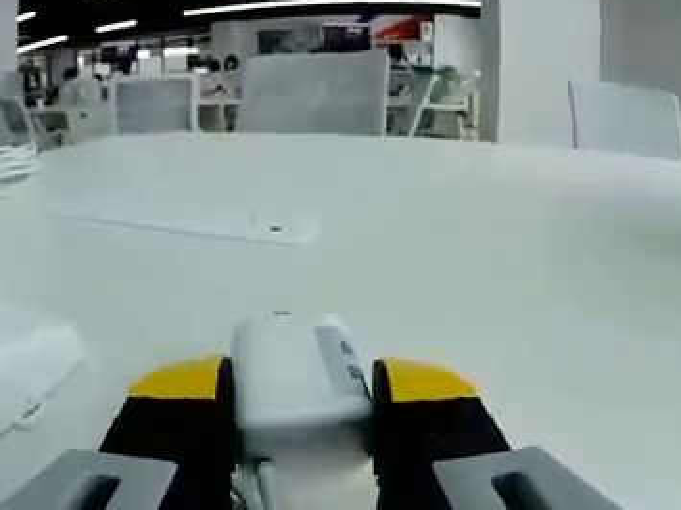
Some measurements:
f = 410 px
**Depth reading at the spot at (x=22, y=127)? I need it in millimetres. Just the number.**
2176

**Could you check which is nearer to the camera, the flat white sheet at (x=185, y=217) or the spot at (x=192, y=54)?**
flat white sheet at (x=185, y=217)

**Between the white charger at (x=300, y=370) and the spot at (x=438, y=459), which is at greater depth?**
white charger at (x=300, y=370)

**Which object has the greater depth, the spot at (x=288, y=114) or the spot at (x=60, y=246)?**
spot at (x=288, y=114)

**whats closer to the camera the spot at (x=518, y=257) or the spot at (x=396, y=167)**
spot at (x=518, y=257)

